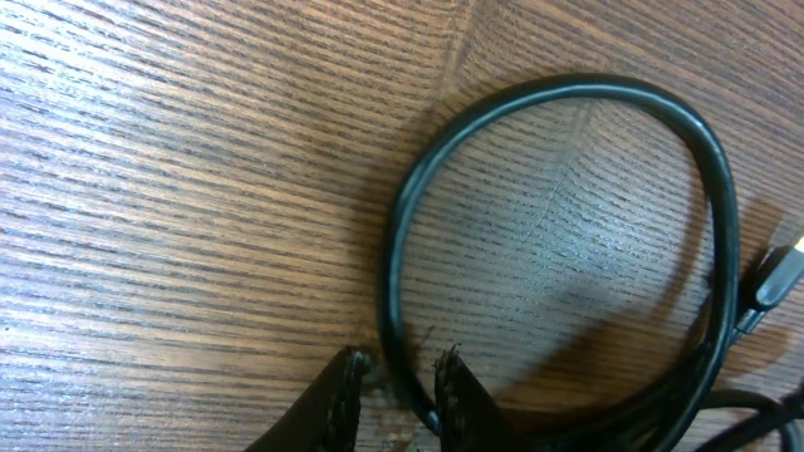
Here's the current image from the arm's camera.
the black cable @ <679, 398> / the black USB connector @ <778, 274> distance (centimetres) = 4.9
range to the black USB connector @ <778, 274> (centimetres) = 12.4
